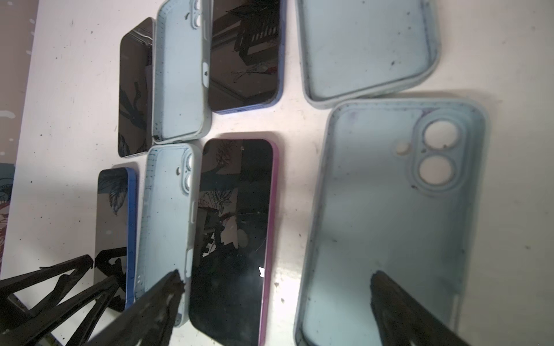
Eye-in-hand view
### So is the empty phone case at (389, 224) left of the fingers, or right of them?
right

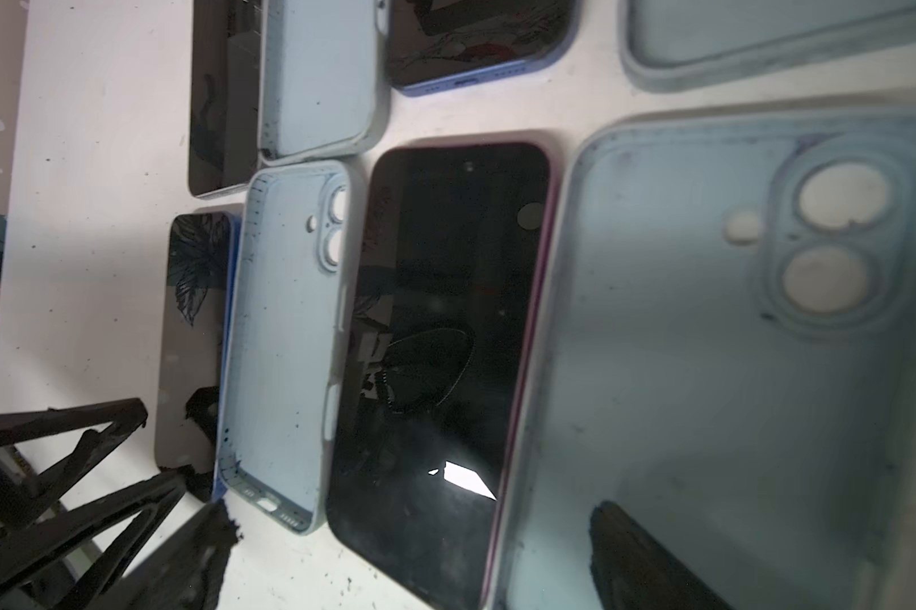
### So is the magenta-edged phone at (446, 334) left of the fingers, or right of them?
right

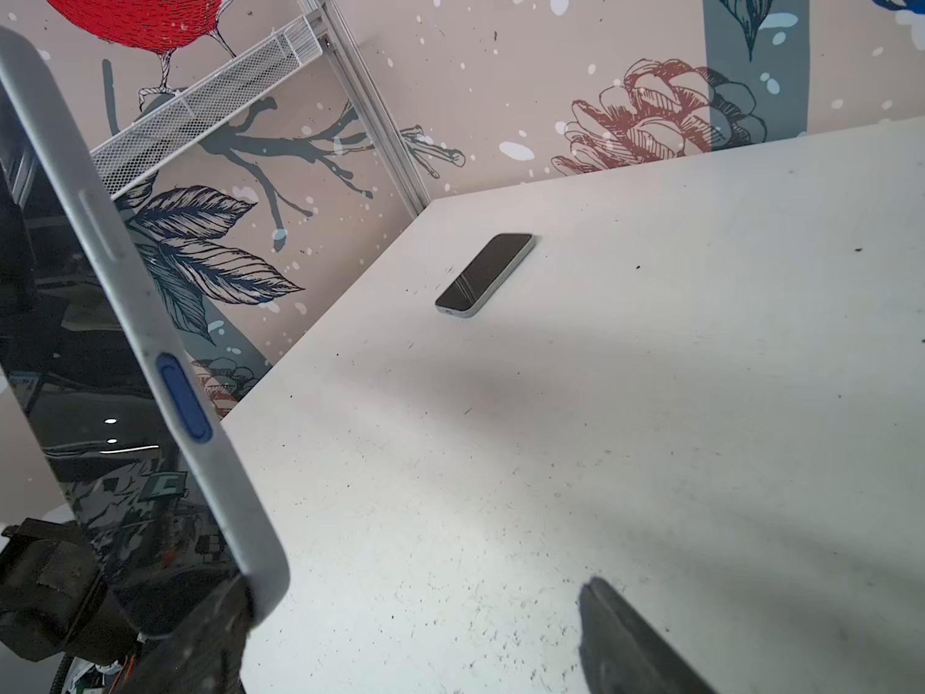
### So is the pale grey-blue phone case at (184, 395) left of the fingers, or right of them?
left

